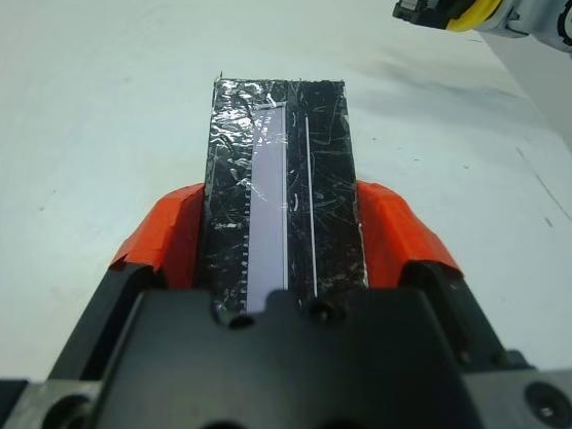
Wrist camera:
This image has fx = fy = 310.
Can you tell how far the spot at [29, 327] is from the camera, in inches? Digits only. 4.3
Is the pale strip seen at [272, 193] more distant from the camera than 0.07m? yes
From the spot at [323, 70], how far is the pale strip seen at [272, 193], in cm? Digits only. 21.7
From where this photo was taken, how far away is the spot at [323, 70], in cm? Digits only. 28.9
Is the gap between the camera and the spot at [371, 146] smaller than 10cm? no
